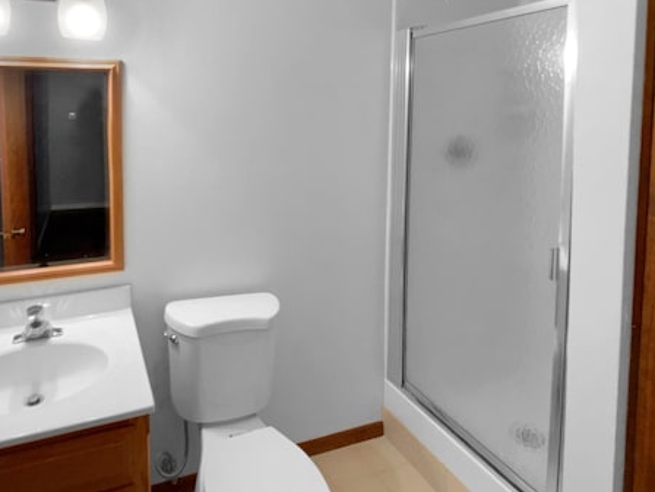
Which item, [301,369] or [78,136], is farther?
[301,369]

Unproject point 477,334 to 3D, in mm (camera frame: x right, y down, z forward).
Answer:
(584, 345, 2356)

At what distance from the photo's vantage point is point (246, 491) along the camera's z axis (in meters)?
1.56

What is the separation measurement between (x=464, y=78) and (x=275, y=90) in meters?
0.68

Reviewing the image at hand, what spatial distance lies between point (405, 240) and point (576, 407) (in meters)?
1.17

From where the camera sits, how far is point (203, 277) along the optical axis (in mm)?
2210

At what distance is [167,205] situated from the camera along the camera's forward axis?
2.13 metres

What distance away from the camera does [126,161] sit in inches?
80.9

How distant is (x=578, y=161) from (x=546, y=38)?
0.56 m

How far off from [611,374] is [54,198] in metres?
1.67

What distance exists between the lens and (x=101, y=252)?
6.73 ft

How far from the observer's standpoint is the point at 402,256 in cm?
255

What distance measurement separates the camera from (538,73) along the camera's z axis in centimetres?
189

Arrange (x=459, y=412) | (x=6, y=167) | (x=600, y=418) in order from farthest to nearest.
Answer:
(x=459, y=412), (x=6, y=167), (x=600, y=418)

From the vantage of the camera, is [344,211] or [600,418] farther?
[344,211]

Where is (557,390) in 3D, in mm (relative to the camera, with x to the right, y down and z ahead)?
(675, 422, 1751)

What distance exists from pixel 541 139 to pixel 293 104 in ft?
2.91

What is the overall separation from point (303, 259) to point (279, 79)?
0.66 m

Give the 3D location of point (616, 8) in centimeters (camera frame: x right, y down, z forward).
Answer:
(62, -51, 132)

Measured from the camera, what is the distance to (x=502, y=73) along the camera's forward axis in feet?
6.75

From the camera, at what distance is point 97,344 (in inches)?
70.2

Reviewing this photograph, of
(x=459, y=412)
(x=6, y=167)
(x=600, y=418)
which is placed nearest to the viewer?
(x=600, y=418)

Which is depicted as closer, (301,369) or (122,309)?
(122,309)
